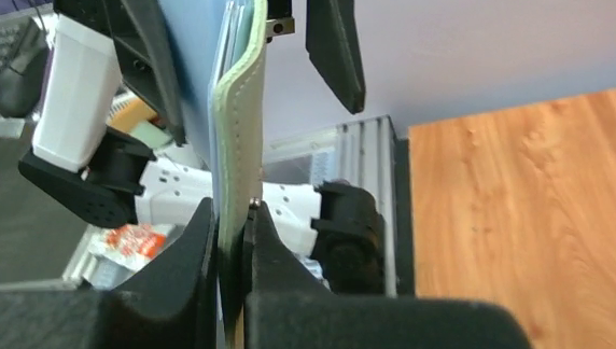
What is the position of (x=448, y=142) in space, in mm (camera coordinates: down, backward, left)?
(-48, -704, -204)

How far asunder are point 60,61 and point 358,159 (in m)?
0.486

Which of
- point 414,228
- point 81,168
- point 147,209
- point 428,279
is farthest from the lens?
point 414,228

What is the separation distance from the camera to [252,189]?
0.114m

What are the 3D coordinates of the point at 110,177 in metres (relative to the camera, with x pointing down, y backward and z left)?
(0.003, -0.458, 0.203)

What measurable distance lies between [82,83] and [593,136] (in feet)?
1.995

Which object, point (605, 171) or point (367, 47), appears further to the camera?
point (367, 47)

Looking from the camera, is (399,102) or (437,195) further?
(399,102)

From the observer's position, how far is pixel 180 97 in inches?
7.10

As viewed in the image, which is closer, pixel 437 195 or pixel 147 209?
pixel 147 209

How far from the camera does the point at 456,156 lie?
683 mm

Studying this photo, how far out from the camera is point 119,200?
0.459 metres

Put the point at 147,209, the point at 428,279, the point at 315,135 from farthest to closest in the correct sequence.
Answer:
the point at 315,135, the point at 428,279, the point at 147,209

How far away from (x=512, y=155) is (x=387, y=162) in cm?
16.9

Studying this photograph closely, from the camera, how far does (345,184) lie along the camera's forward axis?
0.524 metres

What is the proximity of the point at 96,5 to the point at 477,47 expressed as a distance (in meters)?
0.547

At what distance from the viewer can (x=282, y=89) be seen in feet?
2.550

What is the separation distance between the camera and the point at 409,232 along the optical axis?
2.070 feet

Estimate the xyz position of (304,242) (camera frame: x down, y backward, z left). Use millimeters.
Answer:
(71, -491, 5)

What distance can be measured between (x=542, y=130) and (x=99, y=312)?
0.713 metres

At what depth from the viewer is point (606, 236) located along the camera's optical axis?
0.534m

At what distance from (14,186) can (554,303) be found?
3298 mm

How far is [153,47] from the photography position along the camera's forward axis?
0.179m
